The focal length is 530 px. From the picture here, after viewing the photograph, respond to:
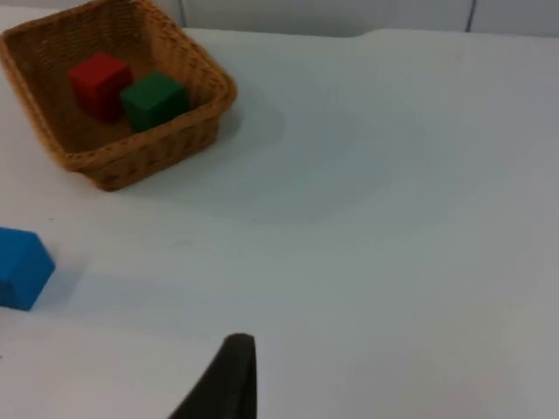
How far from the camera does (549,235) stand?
48.3 cm

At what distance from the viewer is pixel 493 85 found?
2.065 feet

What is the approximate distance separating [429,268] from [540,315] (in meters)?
0.093

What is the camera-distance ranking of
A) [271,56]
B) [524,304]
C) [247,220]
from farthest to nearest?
[271,56]
[247,220]
[524,304]

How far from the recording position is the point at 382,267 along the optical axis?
18.52 inches

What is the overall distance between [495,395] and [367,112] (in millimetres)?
340

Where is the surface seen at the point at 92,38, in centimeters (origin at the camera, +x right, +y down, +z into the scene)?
(-23.8, -23.8, 68.6)

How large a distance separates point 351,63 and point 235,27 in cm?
19.5

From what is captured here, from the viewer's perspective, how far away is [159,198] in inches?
21.30

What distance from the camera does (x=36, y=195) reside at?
0.552 m

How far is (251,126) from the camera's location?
0.607 m

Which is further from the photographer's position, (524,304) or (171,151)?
(171,151)

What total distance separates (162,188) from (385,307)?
0.845 ft

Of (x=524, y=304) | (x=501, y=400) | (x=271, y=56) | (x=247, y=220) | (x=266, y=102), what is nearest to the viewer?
(x=501, y=400)

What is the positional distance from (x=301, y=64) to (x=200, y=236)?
297 mm

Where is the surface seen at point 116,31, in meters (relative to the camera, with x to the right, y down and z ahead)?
(-0.210, -0.251, 0.696)

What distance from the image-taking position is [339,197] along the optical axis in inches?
20.78

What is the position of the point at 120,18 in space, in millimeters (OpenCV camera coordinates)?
(-204, -266, 692)

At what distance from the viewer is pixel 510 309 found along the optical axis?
436 millimetres

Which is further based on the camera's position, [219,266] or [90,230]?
[90,230]

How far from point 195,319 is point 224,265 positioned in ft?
0.193

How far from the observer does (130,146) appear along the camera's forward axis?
1.626ft

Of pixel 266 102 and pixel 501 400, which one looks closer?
pixel 501 400
